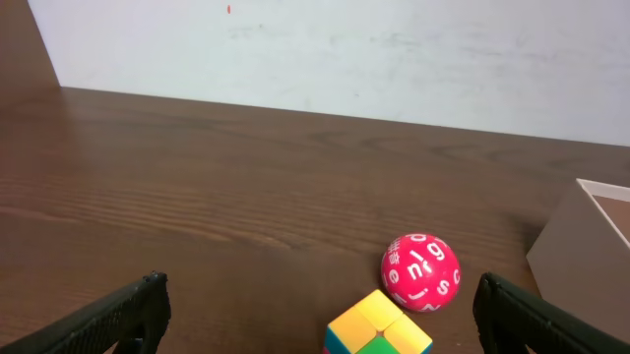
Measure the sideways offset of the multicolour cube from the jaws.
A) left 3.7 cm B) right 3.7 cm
B) right 3.7 cm

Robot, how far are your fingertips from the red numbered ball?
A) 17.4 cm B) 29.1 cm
A) 17.4 cm

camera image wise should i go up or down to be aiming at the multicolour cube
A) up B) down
B) down

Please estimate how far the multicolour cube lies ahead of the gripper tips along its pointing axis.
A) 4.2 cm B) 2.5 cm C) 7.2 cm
C) 7.2 cm

